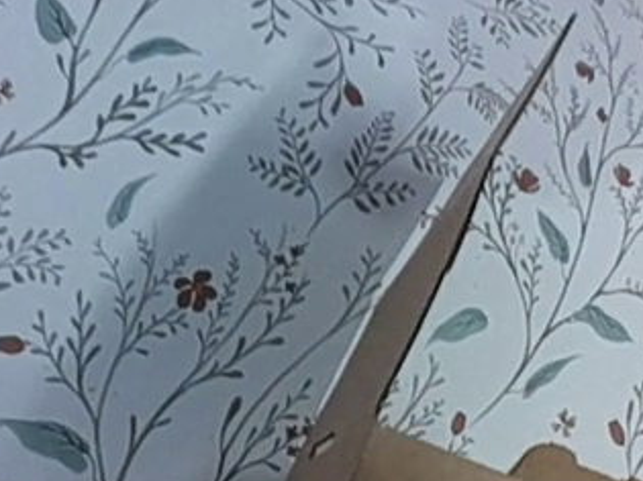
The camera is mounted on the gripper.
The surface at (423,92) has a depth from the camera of 28.1 cm.
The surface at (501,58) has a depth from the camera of 30.2 cm.
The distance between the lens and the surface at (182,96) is 24.9 cm.
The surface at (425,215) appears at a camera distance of 25.9 cm.
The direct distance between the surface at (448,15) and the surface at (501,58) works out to 3.1 cm.
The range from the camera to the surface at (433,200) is 26.2 cm.
